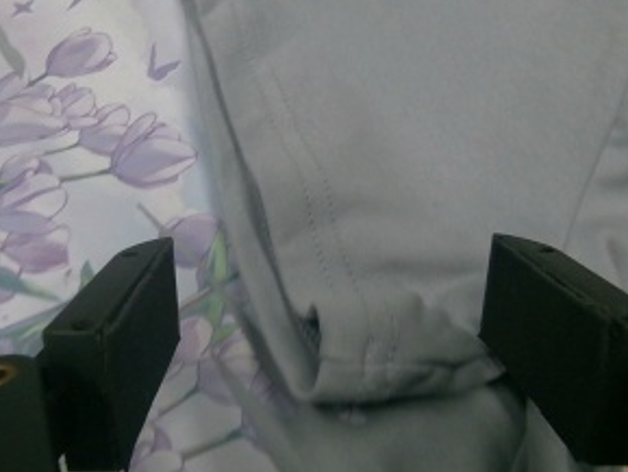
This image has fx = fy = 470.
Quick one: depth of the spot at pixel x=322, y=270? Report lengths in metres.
About 0.121m.
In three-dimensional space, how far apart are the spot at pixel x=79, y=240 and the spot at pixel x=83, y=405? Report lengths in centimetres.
About 7.1cm.
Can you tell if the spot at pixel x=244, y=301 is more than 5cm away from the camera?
Yep.
